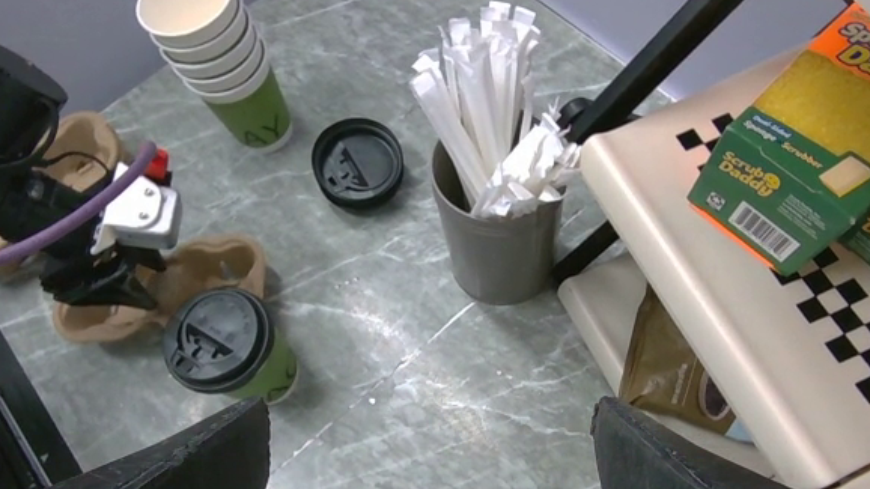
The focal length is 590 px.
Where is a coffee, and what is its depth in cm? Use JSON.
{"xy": [228, 343], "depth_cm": 46.7}
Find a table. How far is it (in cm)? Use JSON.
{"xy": [429, 429], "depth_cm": 54.5}
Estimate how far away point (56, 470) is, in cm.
57.4
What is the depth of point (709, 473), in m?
0.094
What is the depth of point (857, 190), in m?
0.261
